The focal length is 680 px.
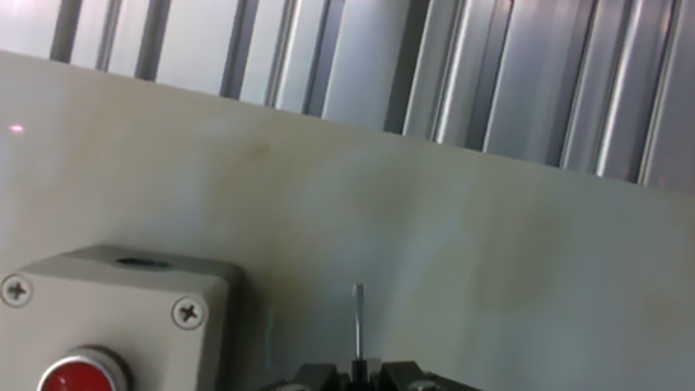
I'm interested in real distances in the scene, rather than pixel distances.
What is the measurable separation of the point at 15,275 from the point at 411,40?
0.193m

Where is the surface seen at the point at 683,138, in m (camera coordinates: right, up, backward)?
(0.162, 0.027, -0.325)

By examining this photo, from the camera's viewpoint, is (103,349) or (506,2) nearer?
(103,349)

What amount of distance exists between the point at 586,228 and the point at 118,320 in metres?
0.211

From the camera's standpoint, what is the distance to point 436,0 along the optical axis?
321 mm

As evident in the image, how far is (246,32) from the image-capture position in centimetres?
32.1

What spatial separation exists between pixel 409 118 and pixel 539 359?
13.1 centimetres

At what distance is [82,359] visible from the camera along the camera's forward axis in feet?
0.755

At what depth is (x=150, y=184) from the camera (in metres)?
0.321

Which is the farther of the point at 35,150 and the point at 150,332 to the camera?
the point at 35,150

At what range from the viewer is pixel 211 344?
0.844ft

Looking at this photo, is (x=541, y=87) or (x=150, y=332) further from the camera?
(x=541, y=87)

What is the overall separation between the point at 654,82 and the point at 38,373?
29.0 cm

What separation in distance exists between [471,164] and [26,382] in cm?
20.3

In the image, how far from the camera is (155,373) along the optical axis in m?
0.243

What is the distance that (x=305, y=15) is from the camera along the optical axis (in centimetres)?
32.1

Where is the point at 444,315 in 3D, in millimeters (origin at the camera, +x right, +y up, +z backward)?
(46, -57, -324)

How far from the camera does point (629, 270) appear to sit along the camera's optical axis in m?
0.324

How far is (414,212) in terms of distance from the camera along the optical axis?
0.322 meters

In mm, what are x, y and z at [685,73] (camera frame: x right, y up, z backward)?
(162, 58, -323)

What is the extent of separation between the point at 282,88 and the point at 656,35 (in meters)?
0.180
